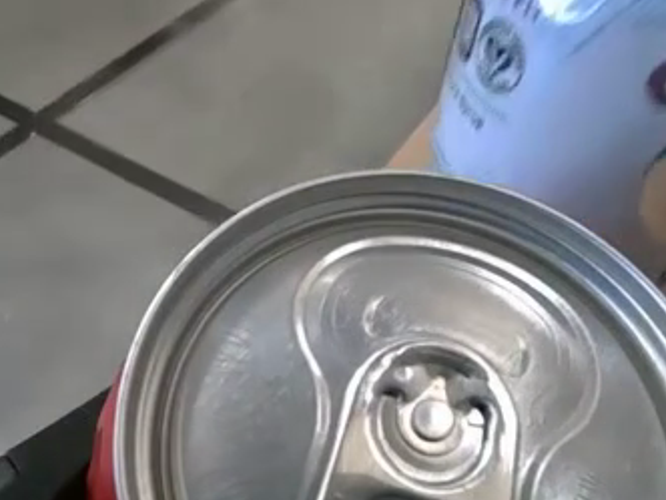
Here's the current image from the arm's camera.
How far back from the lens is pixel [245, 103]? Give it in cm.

205.2 cm

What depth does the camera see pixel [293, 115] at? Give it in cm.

203.2 cm

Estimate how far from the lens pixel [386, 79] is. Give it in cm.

221.0 cm

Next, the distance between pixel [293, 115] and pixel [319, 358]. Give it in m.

2.017 m

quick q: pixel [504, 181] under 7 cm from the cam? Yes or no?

No

